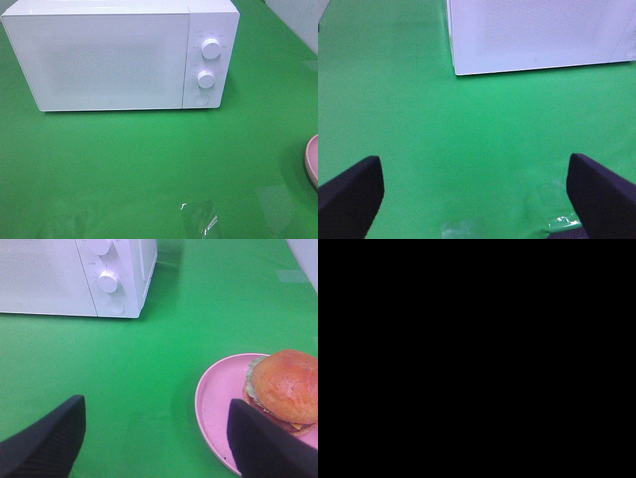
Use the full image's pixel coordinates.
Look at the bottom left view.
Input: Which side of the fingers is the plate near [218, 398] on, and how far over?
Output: Right by 0.097 m
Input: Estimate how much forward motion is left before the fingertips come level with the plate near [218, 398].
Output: About 0.233 m
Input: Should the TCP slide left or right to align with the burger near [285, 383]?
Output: Right
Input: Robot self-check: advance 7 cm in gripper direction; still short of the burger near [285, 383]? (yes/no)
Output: Yes
